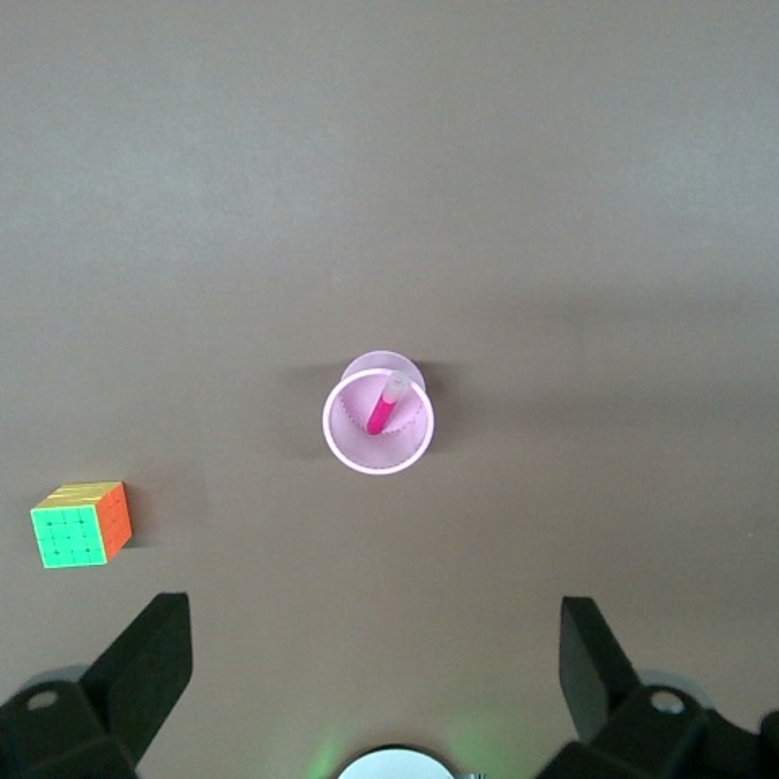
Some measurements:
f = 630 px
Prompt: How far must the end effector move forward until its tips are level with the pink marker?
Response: 33.4 centimetres

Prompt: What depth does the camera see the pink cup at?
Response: 56.5 centimetres

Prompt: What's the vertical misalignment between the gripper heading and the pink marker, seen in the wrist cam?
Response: Up 4.4 centimetres

